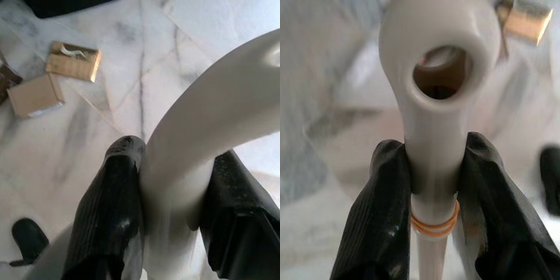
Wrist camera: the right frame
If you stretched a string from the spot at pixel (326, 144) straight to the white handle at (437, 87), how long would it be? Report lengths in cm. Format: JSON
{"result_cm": 65.2}
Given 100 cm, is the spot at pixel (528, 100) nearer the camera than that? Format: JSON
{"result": true}
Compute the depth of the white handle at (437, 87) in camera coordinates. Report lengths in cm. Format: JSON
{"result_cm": 6.9}
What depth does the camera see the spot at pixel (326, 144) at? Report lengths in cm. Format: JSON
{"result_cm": 66.3}
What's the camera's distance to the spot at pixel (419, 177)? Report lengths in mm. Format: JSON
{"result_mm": 86}
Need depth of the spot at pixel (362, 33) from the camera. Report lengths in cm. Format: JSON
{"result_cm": 67.9}
